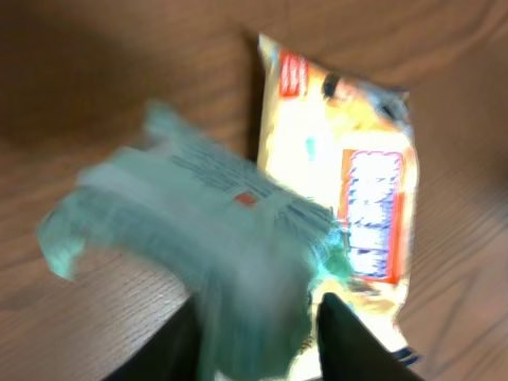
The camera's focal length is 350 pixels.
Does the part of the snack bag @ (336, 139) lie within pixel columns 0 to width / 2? no
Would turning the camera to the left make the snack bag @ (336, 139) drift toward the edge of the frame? yes
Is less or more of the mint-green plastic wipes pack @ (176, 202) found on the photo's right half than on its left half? less
